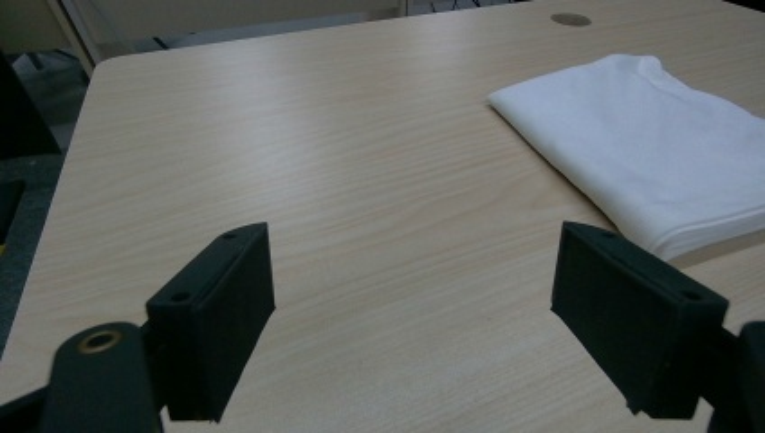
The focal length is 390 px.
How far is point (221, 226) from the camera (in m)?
0.235
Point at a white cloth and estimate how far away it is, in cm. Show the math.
Location: (650, 150)
Opposite edges: (578, 66), (751, 232)
Apparent size = sqrt((751 - 578)^2 + (232 - 66)^2) = 240 px
Physical size: about 17.0 cm
Depth = focal length * physical size / apparent size = 390 * 17.0 / 240 = 27.6 cm
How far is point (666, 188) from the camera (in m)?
0.234
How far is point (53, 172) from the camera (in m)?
1.296
